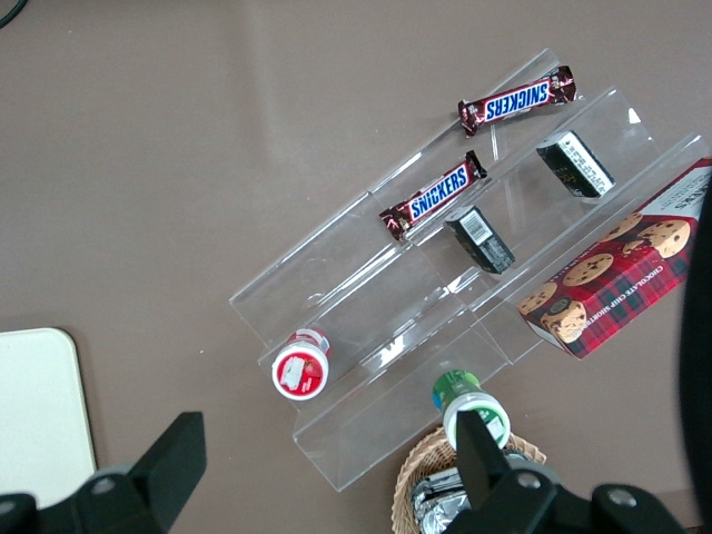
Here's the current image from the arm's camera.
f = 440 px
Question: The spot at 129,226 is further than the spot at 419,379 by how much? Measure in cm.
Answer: By about 8.3 cm.

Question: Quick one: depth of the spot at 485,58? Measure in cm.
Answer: About 57.0 cm from the camera.

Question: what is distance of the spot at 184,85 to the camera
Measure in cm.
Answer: The spot at 184,85 sits about 56.6 cm away.

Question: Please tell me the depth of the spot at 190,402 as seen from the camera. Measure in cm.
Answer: Maybe 60.5 cm.

